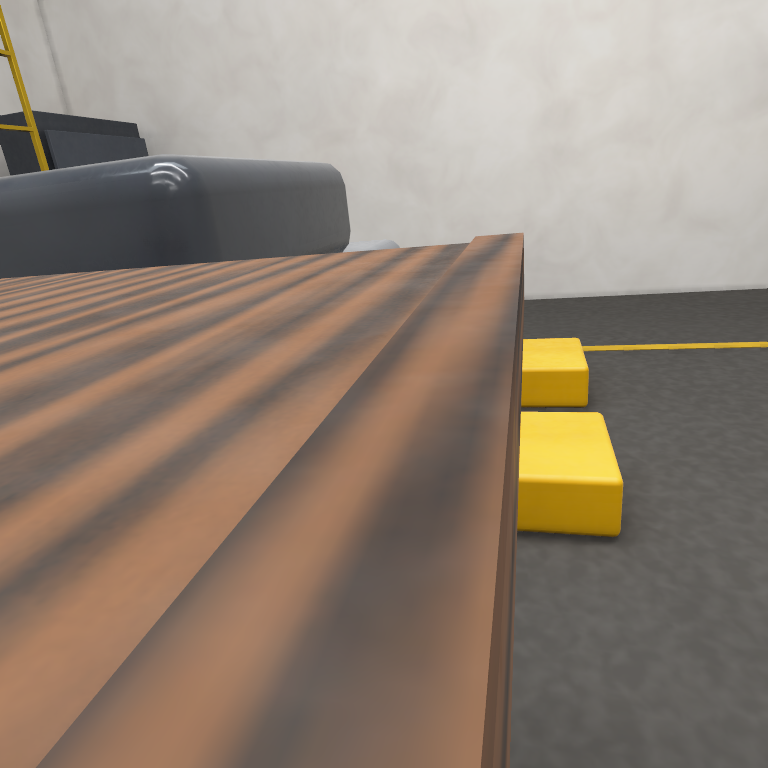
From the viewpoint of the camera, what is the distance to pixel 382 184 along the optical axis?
4057mm

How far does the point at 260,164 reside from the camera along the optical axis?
155.7 cm

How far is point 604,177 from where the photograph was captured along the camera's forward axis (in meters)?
3.68

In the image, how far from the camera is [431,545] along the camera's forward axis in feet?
0.30

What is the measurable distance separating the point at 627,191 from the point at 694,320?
110.2cm

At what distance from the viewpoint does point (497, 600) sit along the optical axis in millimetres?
86

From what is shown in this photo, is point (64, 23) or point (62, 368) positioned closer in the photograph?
point (62, 368)

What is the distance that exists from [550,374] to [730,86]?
264.7 cm

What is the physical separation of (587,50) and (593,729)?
12.640ft

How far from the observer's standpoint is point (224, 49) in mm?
3987

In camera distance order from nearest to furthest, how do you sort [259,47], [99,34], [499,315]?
[499,315] < [259,47] < [99,34]

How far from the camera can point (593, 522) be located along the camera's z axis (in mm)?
1379

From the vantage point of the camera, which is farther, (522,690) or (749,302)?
(749,302)

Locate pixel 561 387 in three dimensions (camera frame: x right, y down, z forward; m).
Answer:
(0.712, 0.014, 2.139)

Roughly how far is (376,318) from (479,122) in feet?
12.99

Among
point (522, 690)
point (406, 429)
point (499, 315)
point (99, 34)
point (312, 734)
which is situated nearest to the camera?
point (312, 734)

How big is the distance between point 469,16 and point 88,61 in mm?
3031

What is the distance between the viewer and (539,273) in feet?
13.15

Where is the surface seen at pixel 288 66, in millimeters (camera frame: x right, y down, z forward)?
(-702, -2335, 3920)

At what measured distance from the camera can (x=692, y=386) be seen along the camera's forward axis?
2.25 m

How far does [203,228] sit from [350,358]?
3.766 feet

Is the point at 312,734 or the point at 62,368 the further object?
the point at 62,368

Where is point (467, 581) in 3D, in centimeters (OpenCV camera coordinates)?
(1.3, 3.1, 8.3)
